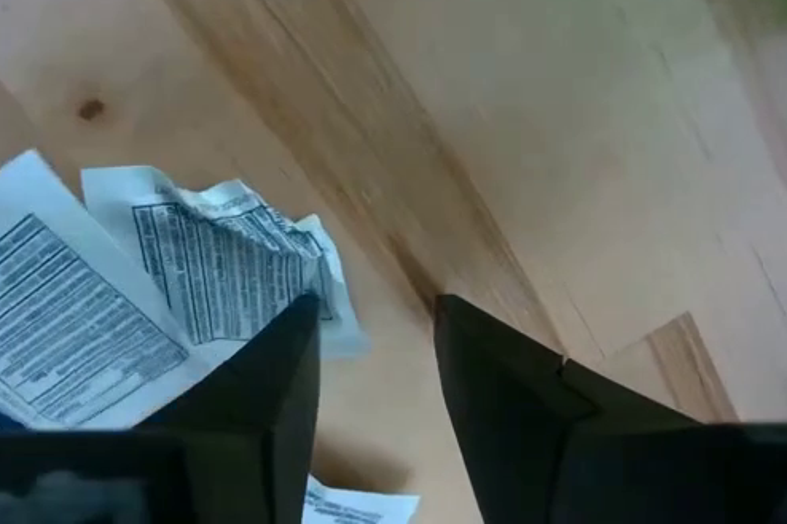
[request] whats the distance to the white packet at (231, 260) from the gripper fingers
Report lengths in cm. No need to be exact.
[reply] 4 cm
